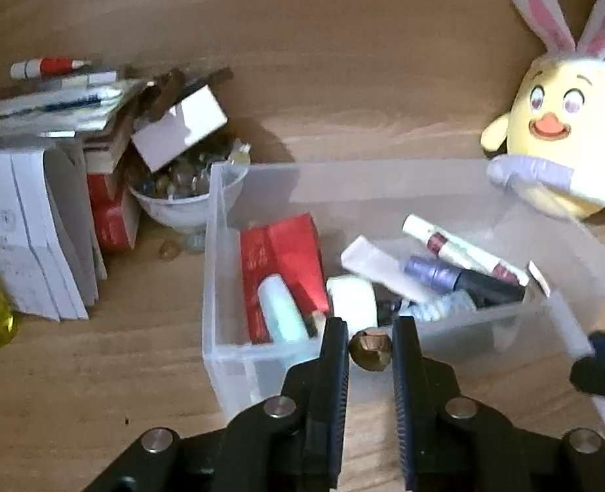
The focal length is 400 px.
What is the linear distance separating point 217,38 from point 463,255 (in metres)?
0.276

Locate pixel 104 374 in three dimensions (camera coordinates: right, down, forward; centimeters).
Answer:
(-13.4, 8.4, 23.5)

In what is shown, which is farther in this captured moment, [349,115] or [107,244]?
[349,115]

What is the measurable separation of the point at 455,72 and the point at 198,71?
0.266 meters

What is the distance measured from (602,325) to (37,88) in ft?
1.667

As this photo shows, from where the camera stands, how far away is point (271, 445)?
7.3 cm

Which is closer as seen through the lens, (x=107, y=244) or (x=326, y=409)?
(x=326, y=409)

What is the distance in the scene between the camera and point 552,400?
0.708ft

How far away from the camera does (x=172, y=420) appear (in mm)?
215

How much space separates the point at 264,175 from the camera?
0.951 feet

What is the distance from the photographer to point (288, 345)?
0.558 ft

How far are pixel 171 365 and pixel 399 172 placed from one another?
0.720 ft

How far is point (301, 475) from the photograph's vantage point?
0.069 m

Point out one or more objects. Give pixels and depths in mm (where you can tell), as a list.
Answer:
- wooden desk (45, 395): 216 mm
- red packet (281, 251): 280 mm
- clear plastic bin (255, 363)
- white-and-maroon stick (458, 248): 273 mm
- white round-ended container (353, 297): 239 mm
- pale mint tube (281, 310): 227 mm

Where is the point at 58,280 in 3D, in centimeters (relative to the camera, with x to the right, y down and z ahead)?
(-16.9, 2.5, 24.0)

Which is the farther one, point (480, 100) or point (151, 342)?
point (480, 100)

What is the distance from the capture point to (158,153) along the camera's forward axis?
0.964 feet

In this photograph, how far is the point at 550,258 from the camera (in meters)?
0.276
